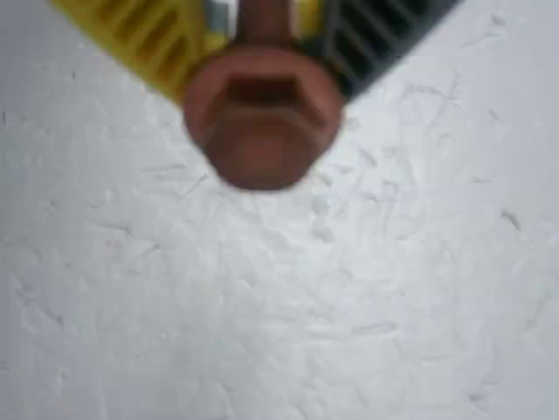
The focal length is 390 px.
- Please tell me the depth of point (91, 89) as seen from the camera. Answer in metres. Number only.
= 0.241
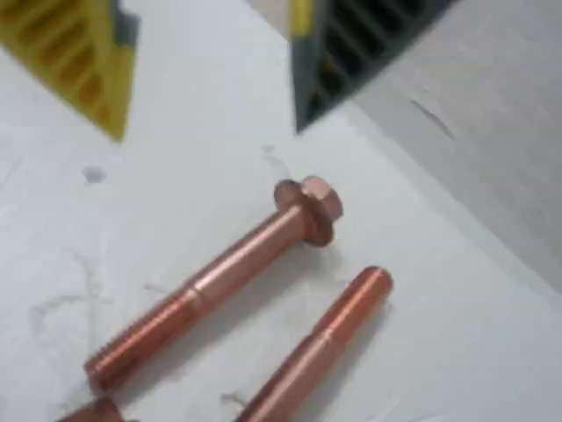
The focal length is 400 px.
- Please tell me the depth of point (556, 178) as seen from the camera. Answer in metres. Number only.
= 0.180
